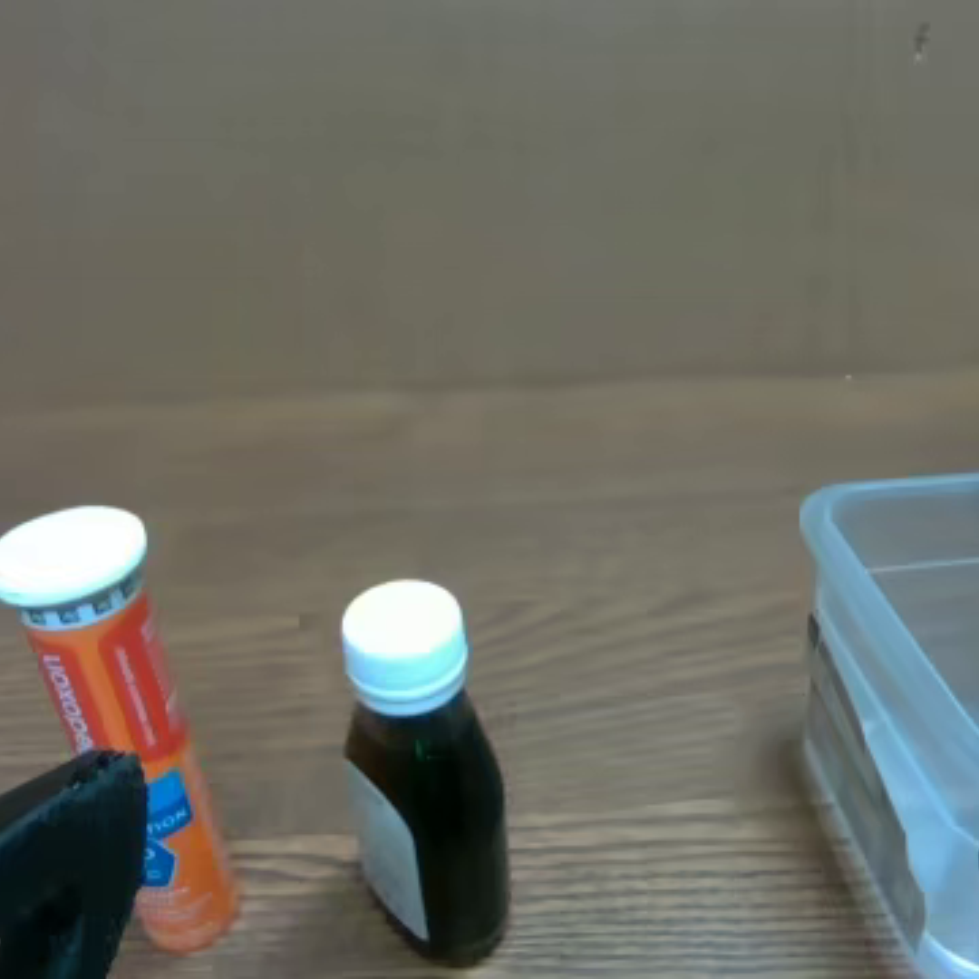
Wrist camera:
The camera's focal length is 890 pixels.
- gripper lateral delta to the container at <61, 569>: 11 centimeters to the left
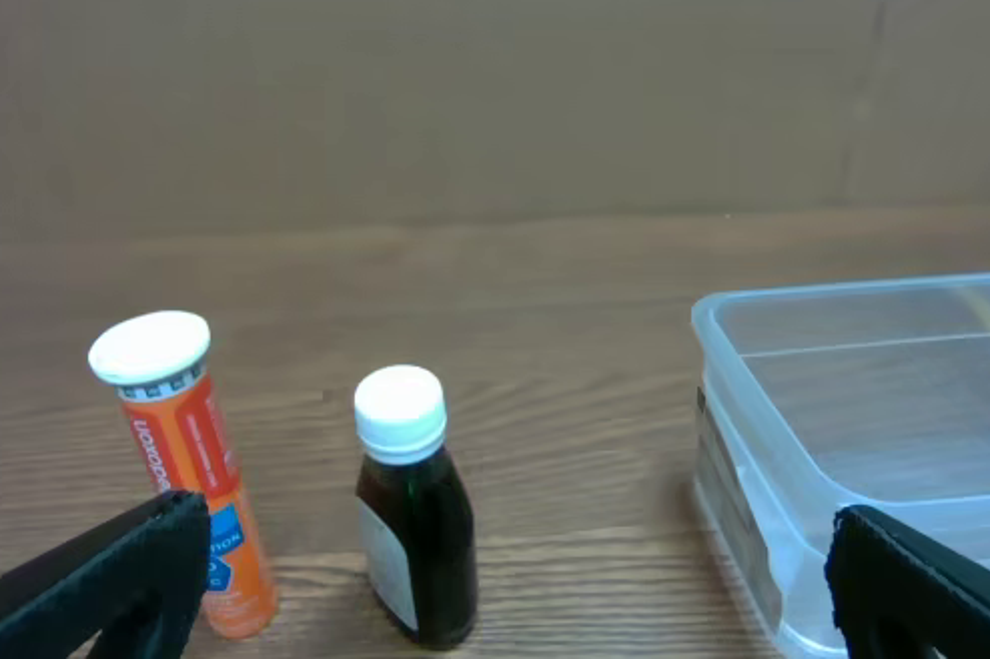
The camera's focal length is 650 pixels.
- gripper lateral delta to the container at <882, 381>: 18 centimeters to the right
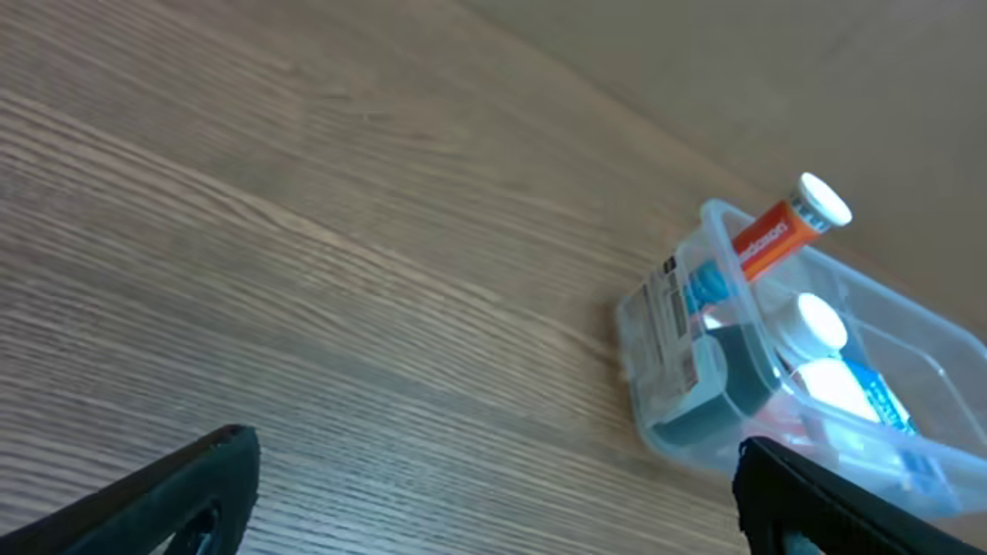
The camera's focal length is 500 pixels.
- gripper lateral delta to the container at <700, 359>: 10 centimeters to the right
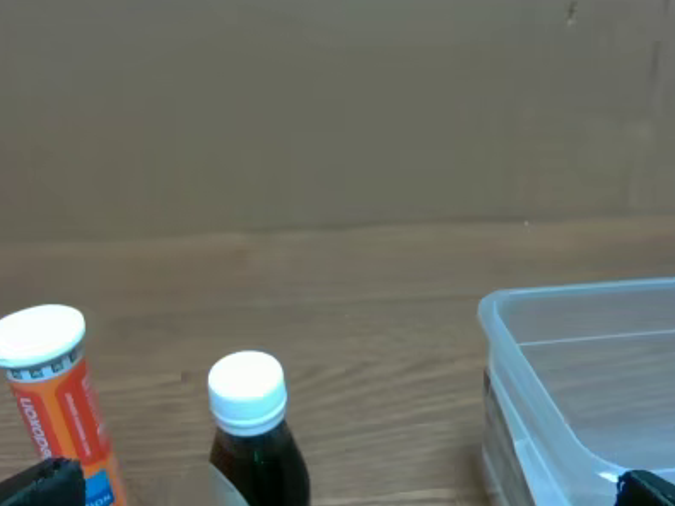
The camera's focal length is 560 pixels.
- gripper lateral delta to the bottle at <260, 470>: 3 centimeters to the left
